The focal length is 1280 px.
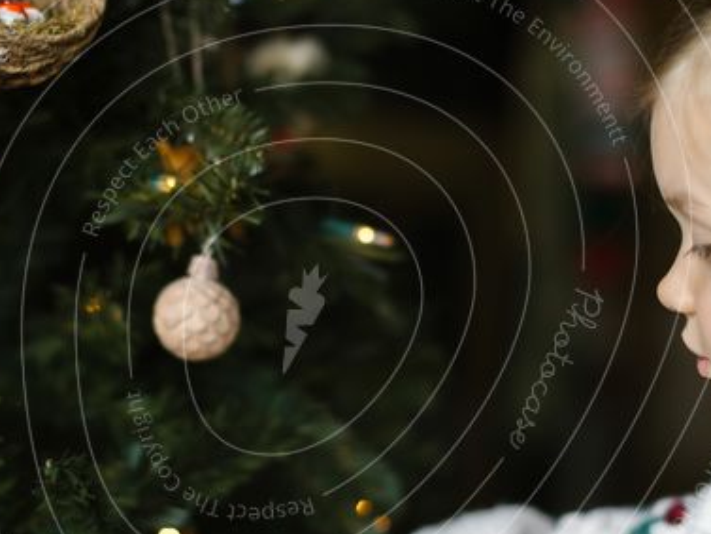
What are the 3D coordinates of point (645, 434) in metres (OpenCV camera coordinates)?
(0.16, 0.09, 0.72)

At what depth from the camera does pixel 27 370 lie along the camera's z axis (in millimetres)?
661

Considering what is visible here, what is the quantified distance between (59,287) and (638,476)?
33 centimetres

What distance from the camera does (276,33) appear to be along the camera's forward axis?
69 cm

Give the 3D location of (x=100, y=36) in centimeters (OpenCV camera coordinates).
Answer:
(-13, -11, 64)

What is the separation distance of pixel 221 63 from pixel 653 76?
0.22 meters

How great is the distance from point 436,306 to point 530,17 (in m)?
0.17

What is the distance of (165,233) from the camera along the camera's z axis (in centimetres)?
65

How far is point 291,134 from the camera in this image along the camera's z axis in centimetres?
70

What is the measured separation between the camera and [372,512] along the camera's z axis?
69 centimetres

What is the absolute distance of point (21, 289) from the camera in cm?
66

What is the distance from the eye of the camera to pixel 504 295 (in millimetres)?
729

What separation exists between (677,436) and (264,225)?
0.25 m

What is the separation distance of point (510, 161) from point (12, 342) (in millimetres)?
290

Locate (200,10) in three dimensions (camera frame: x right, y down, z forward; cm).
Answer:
(-8, -13, 66)

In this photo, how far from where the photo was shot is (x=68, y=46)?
563 mm

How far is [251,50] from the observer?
0.69 meters

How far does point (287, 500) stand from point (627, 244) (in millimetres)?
230
